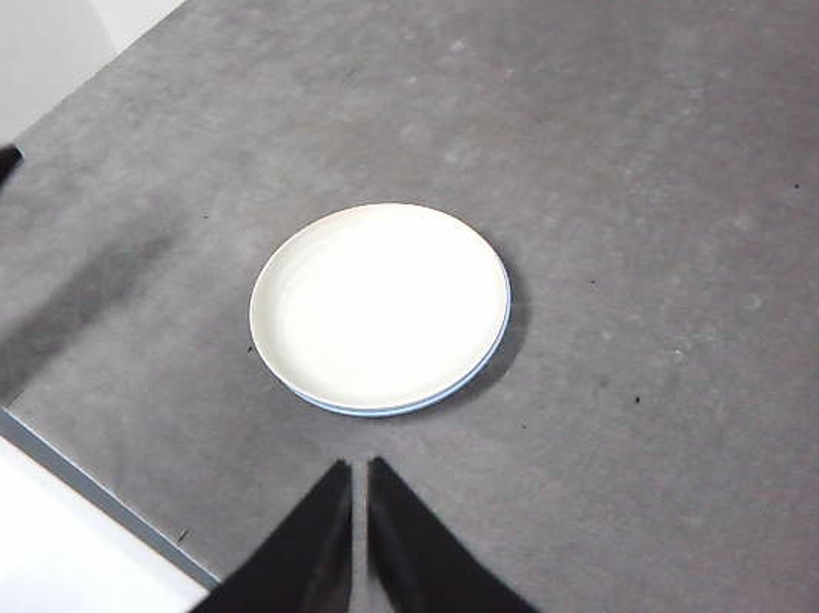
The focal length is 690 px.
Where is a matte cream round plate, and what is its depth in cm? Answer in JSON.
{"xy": [378, 308], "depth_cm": 55.4}
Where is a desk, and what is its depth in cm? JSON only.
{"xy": [652, 180], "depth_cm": 58.4}
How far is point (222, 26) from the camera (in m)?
0.882
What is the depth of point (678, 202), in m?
0.565
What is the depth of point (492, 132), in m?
0.662
